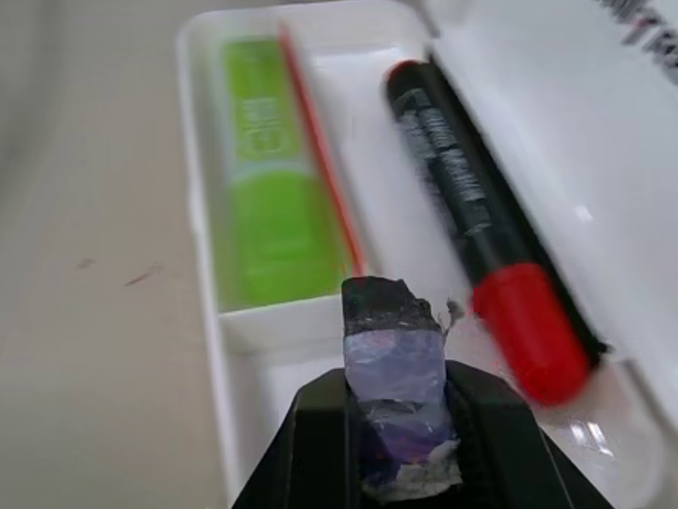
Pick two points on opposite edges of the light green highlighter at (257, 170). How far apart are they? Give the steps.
Physical size ≈ 2.5 cm
Edge pixels: (228, 175), (313, 163)
Size in pixels = √((313 - 228)² + (175 - 163)²) = 86 px
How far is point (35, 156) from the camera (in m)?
0.20
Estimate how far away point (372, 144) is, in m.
0.20
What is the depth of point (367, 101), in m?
0.21
